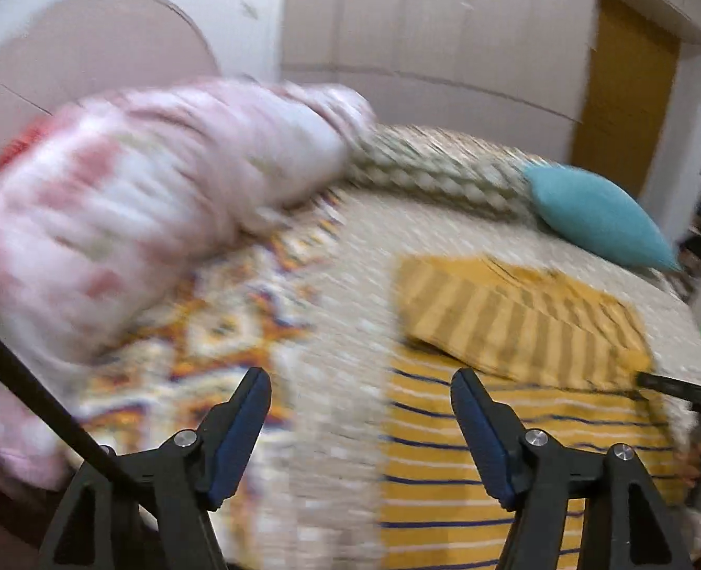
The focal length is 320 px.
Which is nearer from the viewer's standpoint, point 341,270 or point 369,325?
point 369,325

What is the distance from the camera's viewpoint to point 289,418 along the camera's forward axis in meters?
0.28

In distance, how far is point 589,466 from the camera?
59 mm

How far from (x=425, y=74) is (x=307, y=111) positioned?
171.5 centimetres

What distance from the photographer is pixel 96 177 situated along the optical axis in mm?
279

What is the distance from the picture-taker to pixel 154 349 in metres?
0.33

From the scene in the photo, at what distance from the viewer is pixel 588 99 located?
1.87 meters

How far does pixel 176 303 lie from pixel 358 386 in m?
0.27

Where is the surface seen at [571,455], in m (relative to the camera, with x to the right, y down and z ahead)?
(0.060, 0.047, 0.064)

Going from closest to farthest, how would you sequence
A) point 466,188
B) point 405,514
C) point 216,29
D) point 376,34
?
point 405,514 → point 466,188 → point 216,29 → point 376,34

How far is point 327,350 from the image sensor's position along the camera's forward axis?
35.2 cm

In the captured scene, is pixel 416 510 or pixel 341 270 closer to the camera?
pixel 416 510

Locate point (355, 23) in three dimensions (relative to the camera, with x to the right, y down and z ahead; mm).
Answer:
(15, -1745, 1639)

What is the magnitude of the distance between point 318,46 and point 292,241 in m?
2.03

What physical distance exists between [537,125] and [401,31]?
1.12 m

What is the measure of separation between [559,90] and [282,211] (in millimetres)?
2138

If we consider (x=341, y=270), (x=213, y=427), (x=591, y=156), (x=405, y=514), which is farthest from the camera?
(x=591, y=156)

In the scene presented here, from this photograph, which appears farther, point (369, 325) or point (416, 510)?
point (369, 325)

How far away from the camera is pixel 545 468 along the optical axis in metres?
0.06

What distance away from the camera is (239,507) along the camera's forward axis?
201 millimetres

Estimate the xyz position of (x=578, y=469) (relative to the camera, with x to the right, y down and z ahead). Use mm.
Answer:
(59, 49, 59)

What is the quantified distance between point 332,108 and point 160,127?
41.7 cm

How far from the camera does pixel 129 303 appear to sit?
34.0 cm
